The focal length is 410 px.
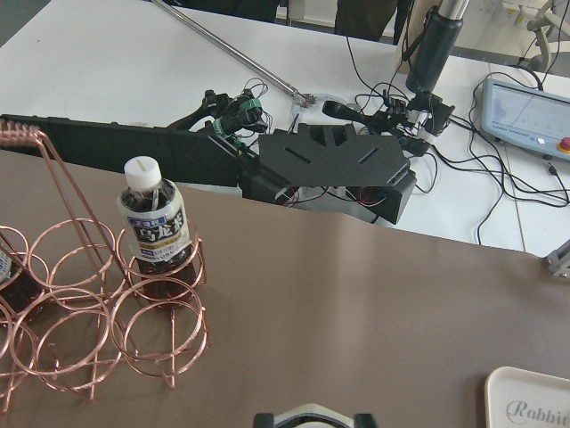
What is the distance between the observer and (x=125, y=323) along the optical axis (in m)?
0.51

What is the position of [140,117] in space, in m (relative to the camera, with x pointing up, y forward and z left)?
(0.209, 0.874, 0.306)

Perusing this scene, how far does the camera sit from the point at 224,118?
74.8 cm

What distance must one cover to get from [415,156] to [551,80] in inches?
20.51

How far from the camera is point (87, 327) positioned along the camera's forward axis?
50.0 cm

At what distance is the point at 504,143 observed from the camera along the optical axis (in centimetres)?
92.9

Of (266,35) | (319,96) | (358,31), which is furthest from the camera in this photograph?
(358,31)

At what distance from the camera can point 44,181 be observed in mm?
624

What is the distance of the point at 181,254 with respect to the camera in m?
0.45

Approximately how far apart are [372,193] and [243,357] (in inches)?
14.73

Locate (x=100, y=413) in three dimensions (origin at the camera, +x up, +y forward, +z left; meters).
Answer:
(-0.213, 0.446, 0.200)

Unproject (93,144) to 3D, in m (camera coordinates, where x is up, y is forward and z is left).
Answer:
(0.117, 0.668, 0.309)

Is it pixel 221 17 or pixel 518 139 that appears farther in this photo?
pixel 221 17

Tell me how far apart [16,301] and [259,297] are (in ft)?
0.92

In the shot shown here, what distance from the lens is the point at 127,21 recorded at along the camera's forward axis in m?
1.08

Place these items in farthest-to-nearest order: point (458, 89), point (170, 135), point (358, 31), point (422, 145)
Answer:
point (358, 31) → point (458, 89) → point (422, 145) → point (170, 135)

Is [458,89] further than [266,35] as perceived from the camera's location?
No

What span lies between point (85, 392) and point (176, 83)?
2.314ft

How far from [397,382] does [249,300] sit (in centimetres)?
20.6

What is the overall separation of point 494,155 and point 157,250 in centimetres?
77.8

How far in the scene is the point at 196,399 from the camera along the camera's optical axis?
464 millimetres

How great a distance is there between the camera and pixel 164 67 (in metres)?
0.98

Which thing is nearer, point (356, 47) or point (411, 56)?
point (411, 56)
